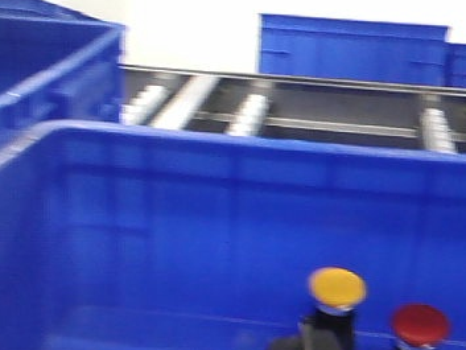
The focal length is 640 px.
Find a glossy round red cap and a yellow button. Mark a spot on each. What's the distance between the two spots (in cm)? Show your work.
Glossy round red cap: pixel (419, 325), depth ≈ 38.8 cm
Yellow button: pixel (337, 287), depth ≈ 41.8 cm
Difference in the image plane ≈ 5.1 cm
Depth difference = 41.8 − 38.8 = 3.0 cm
Total distance = √(difference in the image plane² + depth difference²) = √(5.1² + 3.0²) = 5.9 cm
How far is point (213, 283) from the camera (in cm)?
47.7
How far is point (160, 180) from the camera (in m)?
0.444
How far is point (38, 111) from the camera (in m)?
0.522
